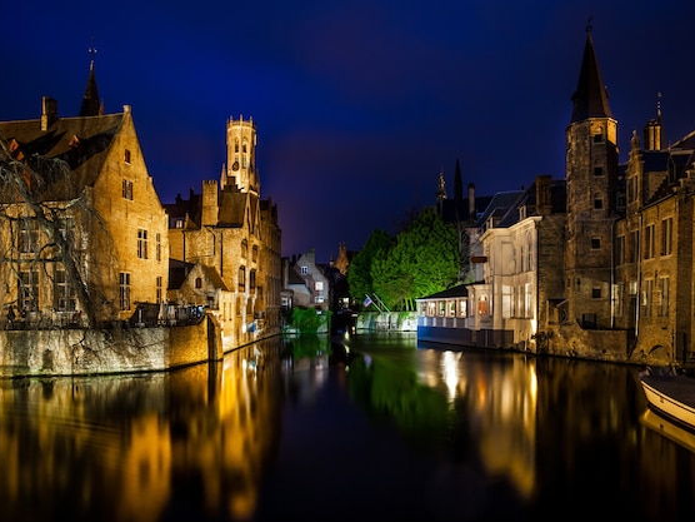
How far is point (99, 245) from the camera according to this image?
21.6m

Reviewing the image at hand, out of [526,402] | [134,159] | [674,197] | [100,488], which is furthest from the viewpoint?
[134,159]

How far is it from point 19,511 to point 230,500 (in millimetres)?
3651

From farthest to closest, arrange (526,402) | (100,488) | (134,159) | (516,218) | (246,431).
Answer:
(516,218) > (134,159) > (526,402) > (246,431) > (100,488)

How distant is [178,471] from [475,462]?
21.7 feet

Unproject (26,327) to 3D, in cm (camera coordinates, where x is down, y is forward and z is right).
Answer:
(292, 2733, -1415)

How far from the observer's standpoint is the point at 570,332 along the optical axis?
3675 cm

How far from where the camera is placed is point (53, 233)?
776 inches

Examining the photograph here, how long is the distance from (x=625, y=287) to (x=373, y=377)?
632 inches

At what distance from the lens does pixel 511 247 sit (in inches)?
1805

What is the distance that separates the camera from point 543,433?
17.1 meters

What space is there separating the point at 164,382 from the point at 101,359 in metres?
3.76

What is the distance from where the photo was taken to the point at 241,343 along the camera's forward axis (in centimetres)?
4811

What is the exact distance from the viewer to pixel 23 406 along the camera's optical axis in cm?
2038

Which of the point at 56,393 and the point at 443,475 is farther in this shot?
the point at 56,393

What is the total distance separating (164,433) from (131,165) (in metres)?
22.6

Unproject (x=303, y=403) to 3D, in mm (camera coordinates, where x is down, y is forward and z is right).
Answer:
(5100, 22184, -1590)

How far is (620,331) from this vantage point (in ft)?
111

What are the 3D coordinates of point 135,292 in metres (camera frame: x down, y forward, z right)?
(1.78, 35.22, -12.05)

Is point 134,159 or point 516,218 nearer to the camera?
point 134,159

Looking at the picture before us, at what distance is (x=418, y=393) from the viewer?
23990 mm

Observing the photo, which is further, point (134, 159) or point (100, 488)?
point (134, 159)

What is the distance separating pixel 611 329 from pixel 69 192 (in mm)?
28540
